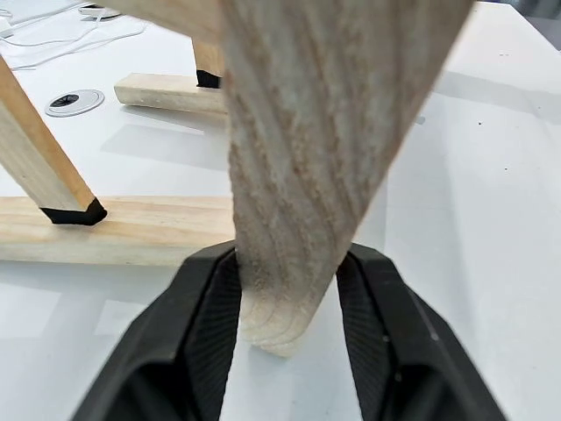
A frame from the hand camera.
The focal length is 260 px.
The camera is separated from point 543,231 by 17.0cm.
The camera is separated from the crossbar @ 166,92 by 26.0cm.
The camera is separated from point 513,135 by 24.3cm.
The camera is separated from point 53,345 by 12.8cm.
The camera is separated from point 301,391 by 11.4cm.
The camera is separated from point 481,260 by 15.7cm.
